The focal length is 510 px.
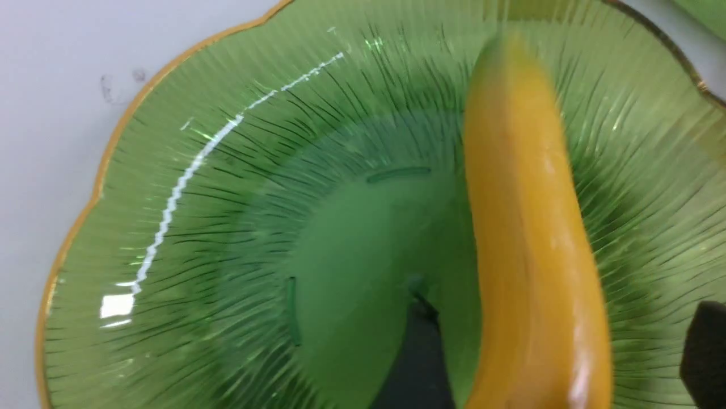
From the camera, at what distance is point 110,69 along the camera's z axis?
0.261 metres

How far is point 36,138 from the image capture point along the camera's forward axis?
9.55 inches

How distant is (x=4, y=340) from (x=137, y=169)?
0.266ft

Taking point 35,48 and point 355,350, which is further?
point 35,48

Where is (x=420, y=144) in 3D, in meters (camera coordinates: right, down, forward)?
(0.024, -0.030, 0.233)

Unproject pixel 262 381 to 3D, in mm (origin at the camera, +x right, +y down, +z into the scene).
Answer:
(-41, 67, 201)

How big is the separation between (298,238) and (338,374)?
2.34 inches

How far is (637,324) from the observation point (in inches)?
7.29

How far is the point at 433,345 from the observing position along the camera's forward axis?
0.322ft

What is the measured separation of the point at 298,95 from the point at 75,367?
136mm

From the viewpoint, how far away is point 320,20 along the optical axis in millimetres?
219

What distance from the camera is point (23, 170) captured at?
0.234 m

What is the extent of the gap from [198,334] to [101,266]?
0.045 meters

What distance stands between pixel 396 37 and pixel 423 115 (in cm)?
3.6

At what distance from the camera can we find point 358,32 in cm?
22.2

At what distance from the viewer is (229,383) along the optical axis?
20.0 centimetres

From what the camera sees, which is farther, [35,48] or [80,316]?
[35,48]

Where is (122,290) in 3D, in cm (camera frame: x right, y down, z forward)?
(-9.4, 3.0, 19.7)

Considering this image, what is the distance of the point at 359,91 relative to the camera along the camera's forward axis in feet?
0.756

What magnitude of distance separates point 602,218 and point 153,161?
179 mm
